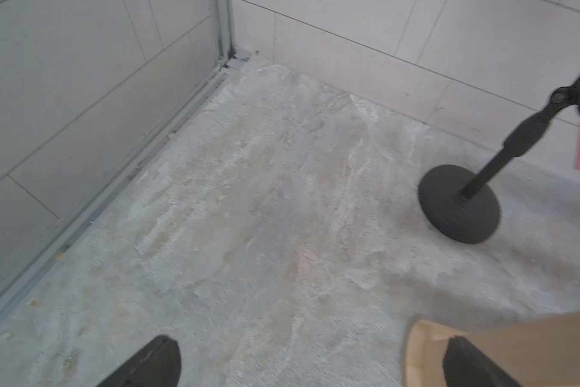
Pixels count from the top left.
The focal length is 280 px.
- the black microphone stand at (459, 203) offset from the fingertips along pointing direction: 267 mm
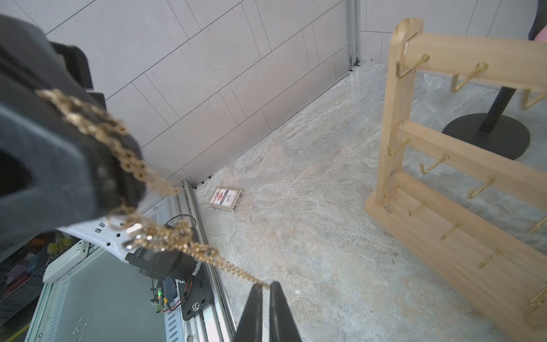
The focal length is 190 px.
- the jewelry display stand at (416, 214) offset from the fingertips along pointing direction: 165 mm
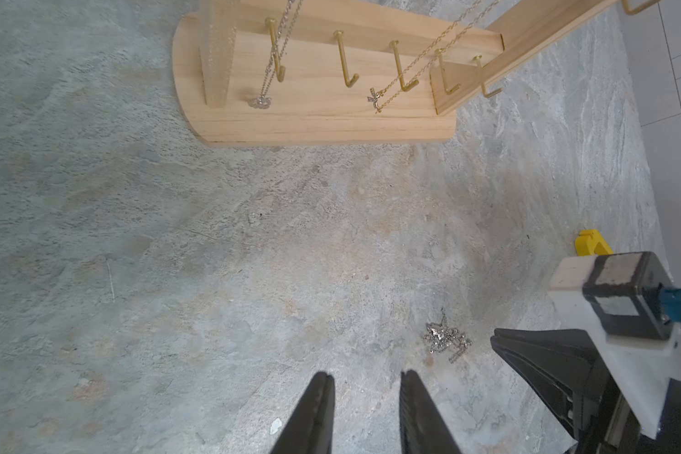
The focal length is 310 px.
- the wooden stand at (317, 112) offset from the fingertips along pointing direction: 186 mm
